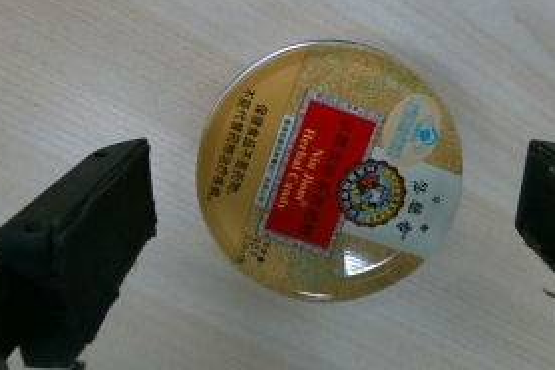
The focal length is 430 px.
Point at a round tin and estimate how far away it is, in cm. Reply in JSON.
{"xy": [329, 164], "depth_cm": 11.2}
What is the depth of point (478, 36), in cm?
13.2
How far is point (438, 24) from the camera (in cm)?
13.1
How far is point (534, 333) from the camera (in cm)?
14.8
